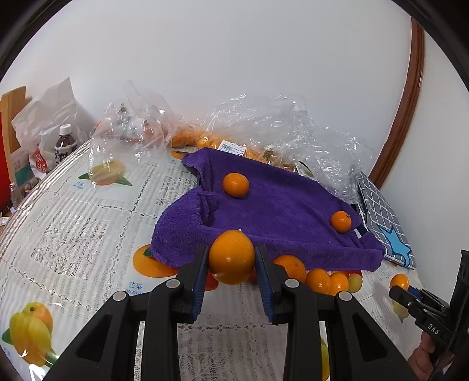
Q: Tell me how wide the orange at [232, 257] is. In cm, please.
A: 3 centimetres
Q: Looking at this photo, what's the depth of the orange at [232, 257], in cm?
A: 10 centimetres
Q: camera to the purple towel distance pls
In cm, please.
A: 30 centimetres
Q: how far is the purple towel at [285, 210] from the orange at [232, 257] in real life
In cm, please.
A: 21 centimetres
